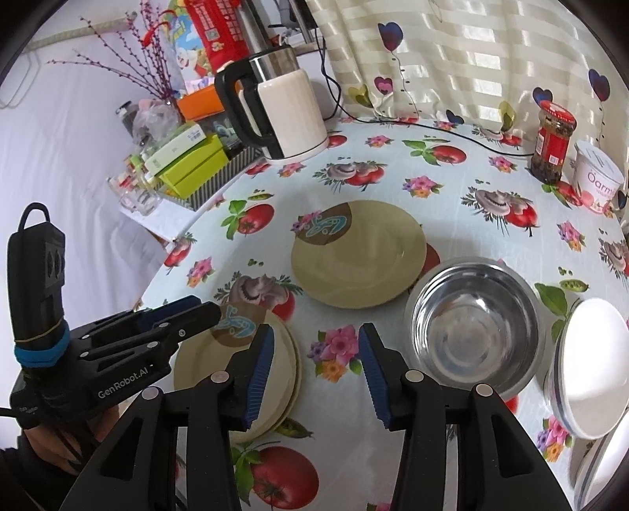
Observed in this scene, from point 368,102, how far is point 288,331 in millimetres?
516

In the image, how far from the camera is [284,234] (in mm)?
329

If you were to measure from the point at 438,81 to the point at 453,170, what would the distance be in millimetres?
208

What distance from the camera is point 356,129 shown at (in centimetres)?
47.6

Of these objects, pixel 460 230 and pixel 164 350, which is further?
pixel 460 230

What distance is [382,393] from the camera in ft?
0.232

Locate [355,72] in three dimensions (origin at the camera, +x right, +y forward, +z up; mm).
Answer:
(87, 374, 402)

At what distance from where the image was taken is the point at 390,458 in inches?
5.62

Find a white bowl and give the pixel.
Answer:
[590,366]

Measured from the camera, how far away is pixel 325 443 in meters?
0.166

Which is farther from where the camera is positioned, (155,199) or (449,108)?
(155,199)

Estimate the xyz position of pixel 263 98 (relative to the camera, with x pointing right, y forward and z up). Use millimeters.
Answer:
(-87, 340, 293)

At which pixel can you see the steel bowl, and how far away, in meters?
(472, 334), 0.178 meters

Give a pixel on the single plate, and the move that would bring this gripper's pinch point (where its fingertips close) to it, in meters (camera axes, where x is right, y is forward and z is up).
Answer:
[358,256], offset (0.048, 0.135, 0.049)

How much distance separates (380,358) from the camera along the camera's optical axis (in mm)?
85

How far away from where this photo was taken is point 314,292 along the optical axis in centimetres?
23.8

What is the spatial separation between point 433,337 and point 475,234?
0.139 m

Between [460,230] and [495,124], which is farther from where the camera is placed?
[495,124]

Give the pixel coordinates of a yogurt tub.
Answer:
(598, 181)

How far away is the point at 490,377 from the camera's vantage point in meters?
0.145

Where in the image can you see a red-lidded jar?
[550, 146]

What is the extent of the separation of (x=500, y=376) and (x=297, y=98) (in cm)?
48.3
